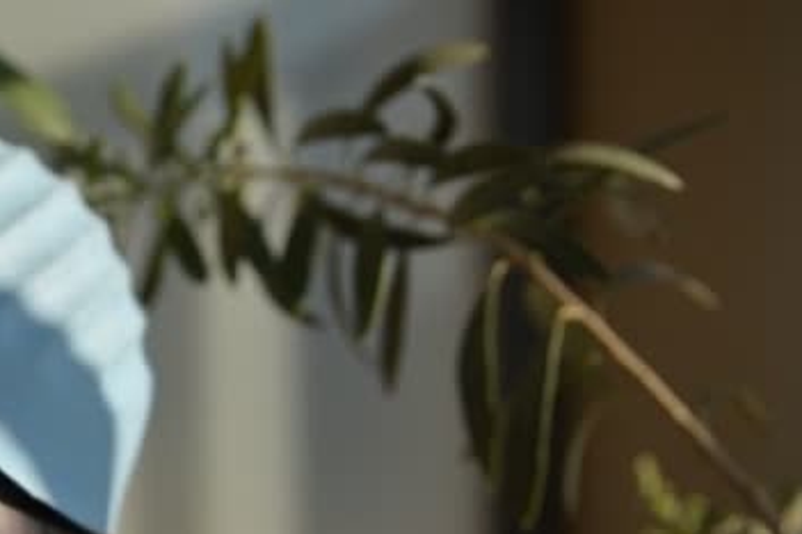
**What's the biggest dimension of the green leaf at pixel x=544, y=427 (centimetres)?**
6.2 centimetres

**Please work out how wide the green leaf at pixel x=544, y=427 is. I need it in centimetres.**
1.2 centimetres

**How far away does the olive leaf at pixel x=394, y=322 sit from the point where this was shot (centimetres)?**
75.4 centimetres

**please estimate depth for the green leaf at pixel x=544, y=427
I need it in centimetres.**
69.9 centimetres

